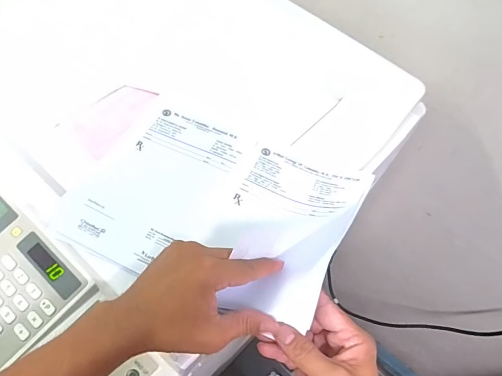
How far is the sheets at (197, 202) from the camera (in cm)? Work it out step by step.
Opposite edges: (83, 112), (353, 220)
Real span ≈ 29.9 cm
Span in the image = √((353 - 83)² + (220 - 112)²) = 291 px
Focal length ≈ 390 px
Distance = focal length · real span / span in the image = 390 · 29.9 / 291 = 40.1 cm
